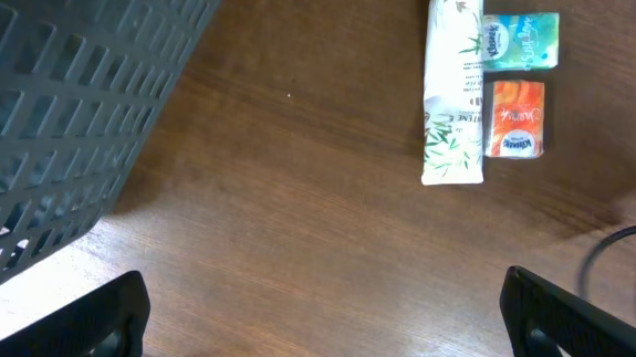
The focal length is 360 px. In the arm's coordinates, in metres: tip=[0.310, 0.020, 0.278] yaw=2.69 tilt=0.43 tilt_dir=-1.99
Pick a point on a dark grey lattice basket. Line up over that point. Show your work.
Dark grey lattice basket: pixel (89, 27)
Going straight down, the gripper lands at: (330, 186)
Offset right in the image ≈ -0.135 m
Offset up in the image ≈ 0.104 m
Image right, in the arm's axes = (cos(yaw), sin(yaw)) = (cos(2.69), sin(2.69)) = (-0.900, 0.436)
Image up, in the arm's axes = (-sin(yaw), cos(yaw)) = (-0.436, -0.900)
Move = offset right × image right + offset up × image up = -0.135 × (-0.900, 0.436) + 0.104 × (-0.436, -0.900) = (0.076, -0.152) m
Goal = tip + move = (0.310, 0.020) + (0.076, -0.152) = (0.386, -0.132) m
Length of the move = √(0.076² + (-0.152)²) = 0.170 m
Lined up already (within 0.02 m)? 0.170 ≥ 0.02, so no
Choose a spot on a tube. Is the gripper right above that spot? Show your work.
Tube: pixel (452, 60)
Going straight down, the gripper lands at: (330, 186)
Offset right in the image ≈ 0.112 m
Offset up in the image ≈ 0.123 m
Image right, in the arm's axes = (cos(yaw), sin(yaw)) = (cos(2.69), sin(2.69)) = (-0.900, 0.436)
Image up, in the arm's axes = (-sin(yaw), cos(yaw)) = (-0.436, -0.900)
Move = offset right × image right + offset up × image up = 0.112 × (-0.900, 0.436) + 0.123 × (-0.436, -0.900) = (-0.154, -0.062) m
Goal = tip + move = (0.310, 0.020) + (-0.154, -0.062) = (0.156, -0.042) m
Length of the move = √((-0.154)² + (-0.062)²) = 0.166 m
Lined up (within 0.02 m)? 0.166 ≥ 0.02, so no
